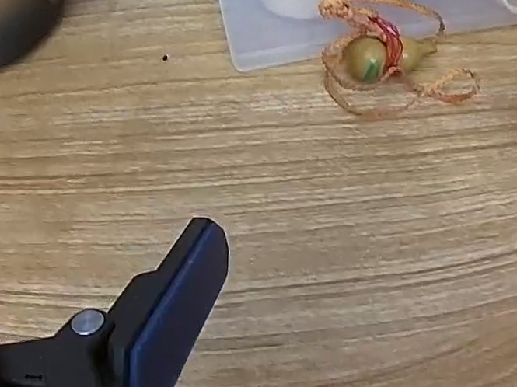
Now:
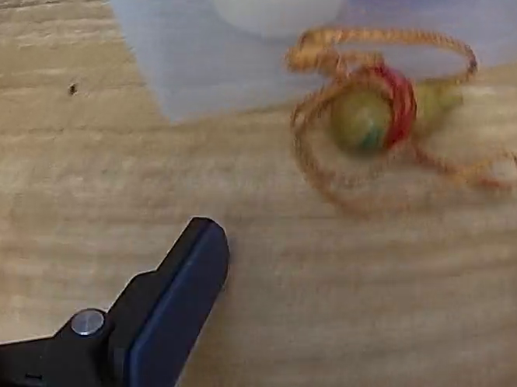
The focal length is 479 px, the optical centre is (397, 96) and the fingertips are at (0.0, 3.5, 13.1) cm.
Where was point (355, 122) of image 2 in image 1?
[362, 60]
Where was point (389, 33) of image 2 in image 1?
out of view
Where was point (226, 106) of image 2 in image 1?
[277, 61]
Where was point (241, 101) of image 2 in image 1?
[286, 58]
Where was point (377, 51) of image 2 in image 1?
[373, 7]
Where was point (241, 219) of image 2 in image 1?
[289, 126]
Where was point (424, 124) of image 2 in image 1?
[409, 63]
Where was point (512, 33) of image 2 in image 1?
[473, 11]
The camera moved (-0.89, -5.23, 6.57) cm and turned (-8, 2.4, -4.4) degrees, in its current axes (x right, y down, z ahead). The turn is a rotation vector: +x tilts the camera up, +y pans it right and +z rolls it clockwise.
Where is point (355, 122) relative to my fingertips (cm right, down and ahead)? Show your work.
In image 1: (362, 60)
Lens distortion: small
Without the rotation = (362, 60) rotated by (8, -2.4, 4.4) degrees = (346, -12)
Shift in y = -12 - 122 = -134 px
Pixels from centre = -12 - 96 = -108 px
Depth = (focal length * move down - pixels from centre * move ahead) / shift = (479 * (-5.23) - (-108) * 6.57) / (-134) = (-2505.17 - (-709.56)) / (-134) = -1795.61 / (-134) = 13.4 cm
Right of the camera = (x - centre x) * depth / focal length = (355 - 397) * 13.4 / 479 = -1.2 cm
Down from the camera = (y - centre y) * depth / focal length = (122 - 96) * 13.4 / 479 = 0.7 cm
From the fingertips = (right, down, depth) - fingertips = (-1.2, 0.7, 13.4) - (0.0, 3.5, 13.1) = (-1.2, -2.8, 0.3) cm
Between the fingers? no
